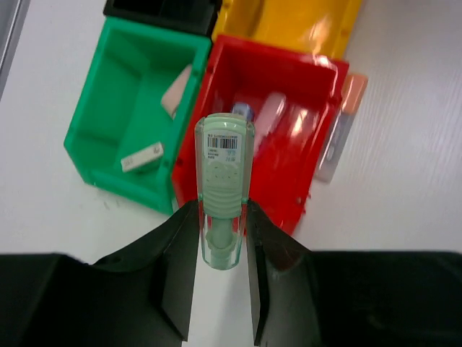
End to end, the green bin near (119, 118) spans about 18 centimeters.
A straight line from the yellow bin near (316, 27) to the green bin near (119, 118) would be 25 centimeters long.
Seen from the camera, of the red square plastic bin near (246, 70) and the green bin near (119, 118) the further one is the green bin.
